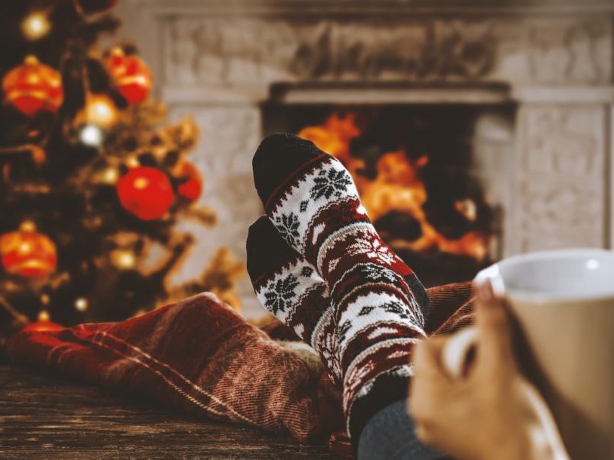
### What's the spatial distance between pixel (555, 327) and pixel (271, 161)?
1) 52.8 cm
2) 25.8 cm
1

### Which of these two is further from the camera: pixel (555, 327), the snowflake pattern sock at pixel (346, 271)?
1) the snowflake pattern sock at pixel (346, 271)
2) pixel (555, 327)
1

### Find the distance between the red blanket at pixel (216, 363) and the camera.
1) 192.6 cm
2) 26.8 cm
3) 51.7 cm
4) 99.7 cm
4

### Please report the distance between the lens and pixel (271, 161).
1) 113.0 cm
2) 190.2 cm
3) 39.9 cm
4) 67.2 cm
1

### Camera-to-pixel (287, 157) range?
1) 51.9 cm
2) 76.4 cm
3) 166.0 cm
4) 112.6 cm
4

